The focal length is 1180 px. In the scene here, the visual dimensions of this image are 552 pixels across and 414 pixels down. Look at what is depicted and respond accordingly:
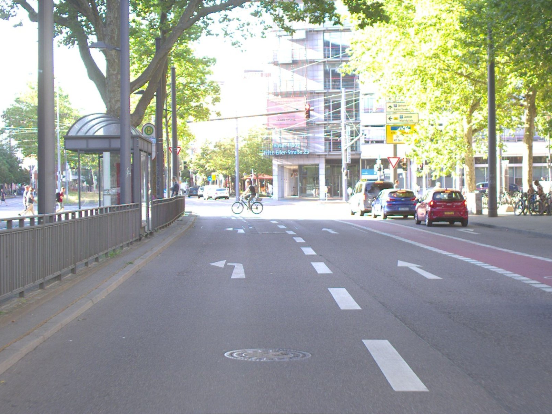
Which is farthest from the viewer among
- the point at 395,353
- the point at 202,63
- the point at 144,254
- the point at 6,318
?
the point at 202,63

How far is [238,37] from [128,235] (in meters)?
24.9

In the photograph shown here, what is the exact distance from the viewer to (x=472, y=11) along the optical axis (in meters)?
57.3

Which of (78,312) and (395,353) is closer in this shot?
(395,353)

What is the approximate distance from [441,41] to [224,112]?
11.5 m

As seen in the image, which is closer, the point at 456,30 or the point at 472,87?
the point at 456,30

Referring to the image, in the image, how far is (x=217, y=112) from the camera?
57017mm

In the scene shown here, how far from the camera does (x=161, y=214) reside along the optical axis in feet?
109

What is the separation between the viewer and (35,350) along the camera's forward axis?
1053cm

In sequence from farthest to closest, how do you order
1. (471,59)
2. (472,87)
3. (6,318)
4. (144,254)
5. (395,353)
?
1. (472,87)
2. (471,59)
3. (144,254)
4. (6,318)
5. (395,353)

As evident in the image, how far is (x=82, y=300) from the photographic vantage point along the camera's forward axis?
14.9m

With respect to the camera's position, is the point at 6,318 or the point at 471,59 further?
the point at 471,59

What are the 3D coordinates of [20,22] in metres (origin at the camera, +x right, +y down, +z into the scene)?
(-8.48, -6.09, 39.14)

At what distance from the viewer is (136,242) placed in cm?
2568

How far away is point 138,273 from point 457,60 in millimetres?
44900

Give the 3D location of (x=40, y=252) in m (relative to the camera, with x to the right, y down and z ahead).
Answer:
(-2.85, 0.54, 14.32)

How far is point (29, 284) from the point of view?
44.8 ft

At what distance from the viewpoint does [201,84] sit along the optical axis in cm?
5782

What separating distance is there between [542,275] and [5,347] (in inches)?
488

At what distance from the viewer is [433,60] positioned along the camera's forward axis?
5769 centimetres

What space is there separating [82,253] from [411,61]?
44774mm

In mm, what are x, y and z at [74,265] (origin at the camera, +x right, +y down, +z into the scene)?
(-2902, 828, 16950)

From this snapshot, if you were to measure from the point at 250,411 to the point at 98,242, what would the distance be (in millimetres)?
11867
